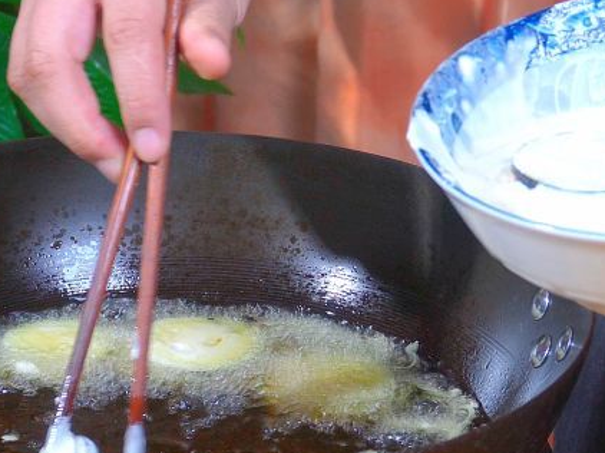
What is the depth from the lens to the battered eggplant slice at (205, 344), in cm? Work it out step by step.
Edge pixels: (150, 344), (260, 344)
Actual size across the view ~ 7.6 cm
Size in the image = 260 - 150 = 110 px
Focal length ~ 1420 px
Depth = focal length * actual size / size in the image = 1420 * 7.6 / 110 = 98.1 cm
